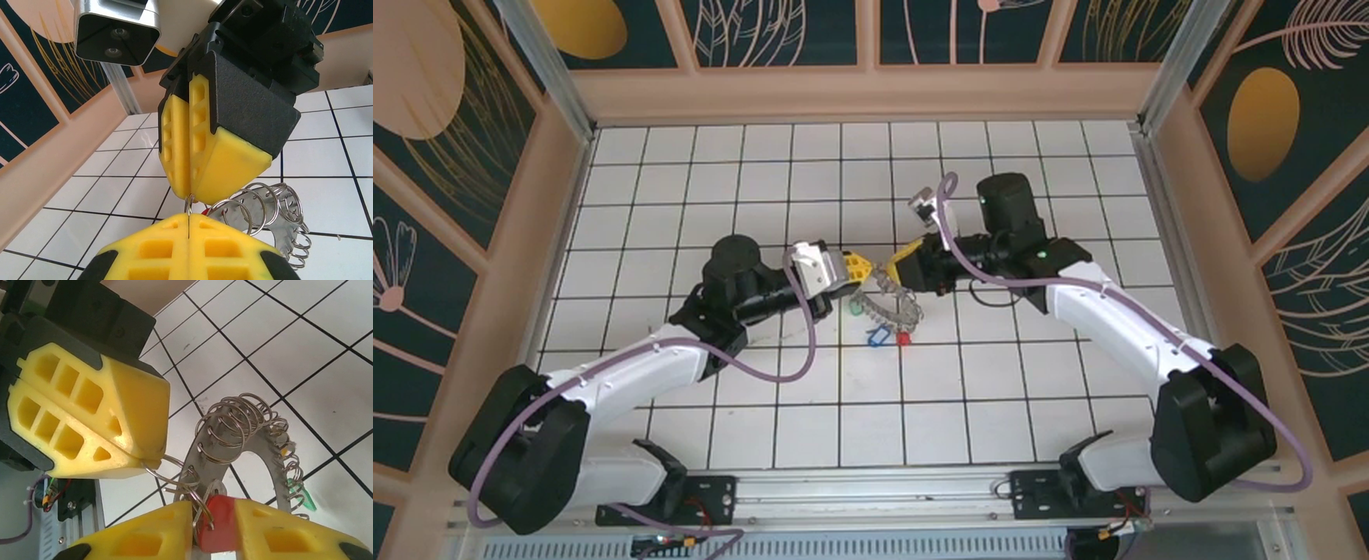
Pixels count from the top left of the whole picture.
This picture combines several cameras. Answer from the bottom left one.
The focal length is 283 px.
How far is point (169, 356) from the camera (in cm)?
52.8
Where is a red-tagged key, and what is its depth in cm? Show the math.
Location: (220, 523)
Edge pixels: (213, 496), (219, 551)
Apparent size = sqrt((219 - 213)**2 + (551 - 496)**2) = 55 px
True size ~ 2.0 cm
Depth = focal length * true size / apparent size = 283 * 2.0 / 55 = 10.3 cm
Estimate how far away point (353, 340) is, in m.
0.34
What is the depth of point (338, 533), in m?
0.07
